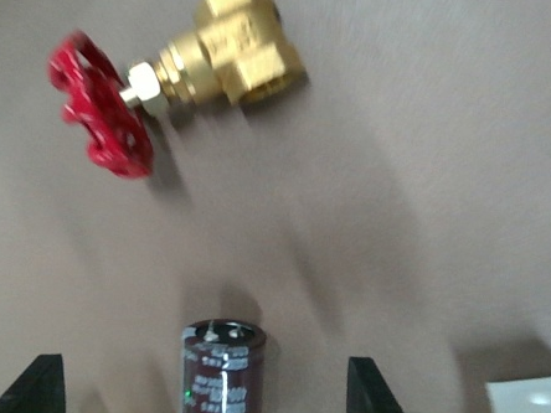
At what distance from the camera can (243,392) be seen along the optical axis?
163mm

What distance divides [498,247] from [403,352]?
0.159 feet

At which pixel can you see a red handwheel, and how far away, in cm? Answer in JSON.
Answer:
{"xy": [98, 106], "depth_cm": 14.2}

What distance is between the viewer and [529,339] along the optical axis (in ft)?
0.535

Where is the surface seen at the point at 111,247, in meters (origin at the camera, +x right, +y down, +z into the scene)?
(-0.069, 0.017, 0.197)

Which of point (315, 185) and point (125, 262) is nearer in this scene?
point (315, 185)

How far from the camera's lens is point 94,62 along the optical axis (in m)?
0.155

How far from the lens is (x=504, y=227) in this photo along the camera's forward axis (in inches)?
6.31

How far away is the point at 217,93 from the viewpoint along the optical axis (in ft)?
0.532

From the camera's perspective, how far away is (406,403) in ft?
0.577

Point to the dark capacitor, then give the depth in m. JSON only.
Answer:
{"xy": [223, 397], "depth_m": 0.162}

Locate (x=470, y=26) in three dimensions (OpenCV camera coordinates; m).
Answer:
(0.061, -0.056, 0.154)

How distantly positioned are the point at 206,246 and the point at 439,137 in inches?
3.63

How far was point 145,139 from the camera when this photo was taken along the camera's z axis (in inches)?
6.58

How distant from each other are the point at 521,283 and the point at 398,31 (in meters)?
0.091

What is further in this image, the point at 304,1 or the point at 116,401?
the point at 116,401

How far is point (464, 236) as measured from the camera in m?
0.163

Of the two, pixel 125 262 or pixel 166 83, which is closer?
pixel 166 83

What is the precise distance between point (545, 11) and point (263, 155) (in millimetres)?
97
